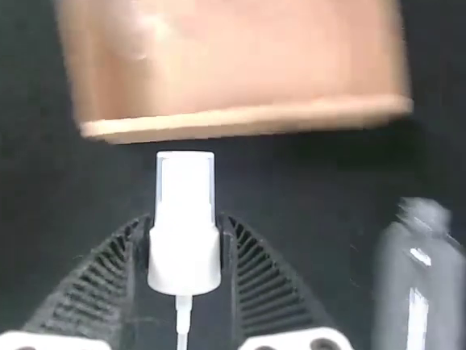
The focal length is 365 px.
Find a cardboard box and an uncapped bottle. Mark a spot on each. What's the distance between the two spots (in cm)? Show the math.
Cardboard box: pixel (232, 80), depth ≈ 22.4 cm
Uncapped bottle: pixel (419, 281), depth ≈ 22.3 cm
Difference across the image ≈ 16.7 cm
Depth difference = 22.4 − 22.3 = 0.1 cm
Distance = √(difference across the image² + depth difference²) = √(16.7² + 0.1²) = 16.7 cm
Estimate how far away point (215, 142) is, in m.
0.225
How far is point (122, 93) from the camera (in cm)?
22.6
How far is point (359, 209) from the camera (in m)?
0.225
